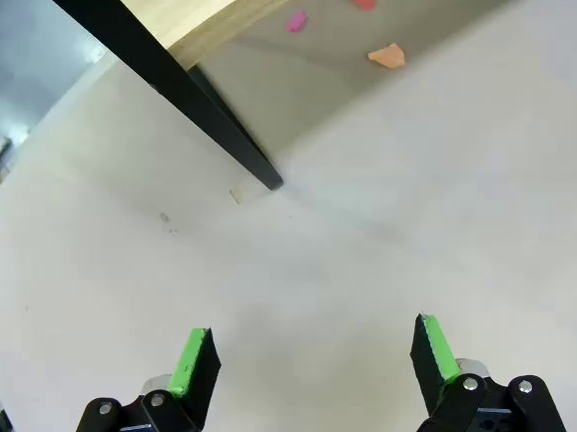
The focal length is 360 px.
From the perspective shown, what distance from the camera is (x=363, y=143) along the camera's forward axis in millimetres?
247

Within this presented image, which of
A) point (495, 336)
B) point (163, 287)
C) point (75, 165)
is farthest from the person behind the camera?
point (75, 165)

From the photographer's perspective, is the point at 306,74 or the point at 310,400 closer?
the point at 310,400

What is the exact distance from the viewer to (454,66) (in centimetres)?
24.3

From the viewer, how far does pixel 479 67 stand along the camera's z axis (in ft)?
0.78

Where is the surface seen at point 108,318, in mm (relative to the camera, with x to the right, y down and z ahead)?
(-148, 84, 264)

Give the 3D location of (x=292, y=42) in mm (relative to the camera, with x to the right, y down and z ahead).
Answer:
(4, -141, 271)

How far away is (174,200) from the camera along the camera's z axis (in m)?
0.27

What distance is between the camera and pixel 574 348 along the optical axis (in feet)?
0.64

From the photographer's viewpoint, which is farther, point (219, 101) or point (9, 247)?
point (9, 247)

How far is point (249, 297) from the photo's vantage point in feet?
0.81

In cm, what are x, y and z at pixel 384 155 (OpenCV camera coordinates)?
(6.7, -4.2, 24.3)

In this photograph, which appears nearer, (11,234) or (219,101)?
(219,101)

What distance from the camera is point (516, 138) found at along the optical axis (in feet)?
0.74

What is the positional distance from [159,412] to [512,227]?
9.38 inches

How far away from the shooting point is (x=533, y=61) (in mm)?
231

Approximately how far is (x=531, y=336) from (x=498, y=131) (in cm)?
15.0

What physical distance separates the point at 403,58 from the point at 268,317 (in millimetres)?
217

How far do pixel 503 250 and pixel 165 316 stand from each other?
0.25m

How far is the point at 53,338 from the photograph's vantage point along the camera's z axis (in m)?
0.27

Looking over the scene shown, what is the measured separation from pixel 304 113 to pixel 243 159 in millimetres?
90

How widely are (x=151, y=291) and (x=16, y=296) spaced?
0.17 meters

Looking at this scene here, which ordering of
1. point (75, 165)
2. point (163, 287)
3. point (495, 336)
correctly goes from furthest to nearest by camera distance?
1. point (75, 165)
2. point (163, 287)
3. point (495, 336)
